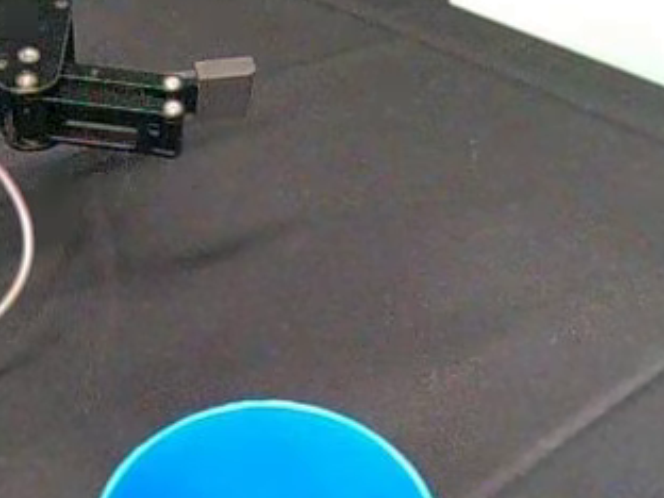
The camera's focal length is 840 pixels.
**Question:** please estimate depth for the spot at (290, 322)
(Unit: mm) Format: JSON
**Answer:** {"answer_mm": 319}

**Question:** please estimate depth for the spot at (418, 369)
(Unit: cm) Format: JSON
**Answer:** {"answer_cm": 30}

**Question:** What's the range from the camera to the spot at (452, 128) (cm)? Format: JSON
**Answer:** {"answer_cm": 44}

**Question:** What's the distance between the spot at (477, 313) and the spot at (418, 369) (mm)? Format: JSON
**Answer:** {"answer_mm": 39}

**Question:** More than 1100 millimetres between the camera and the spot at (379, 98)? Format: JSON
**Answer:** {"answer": false}

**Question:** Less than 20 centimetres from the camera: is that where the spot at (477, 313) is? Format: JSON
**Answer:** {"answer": false}

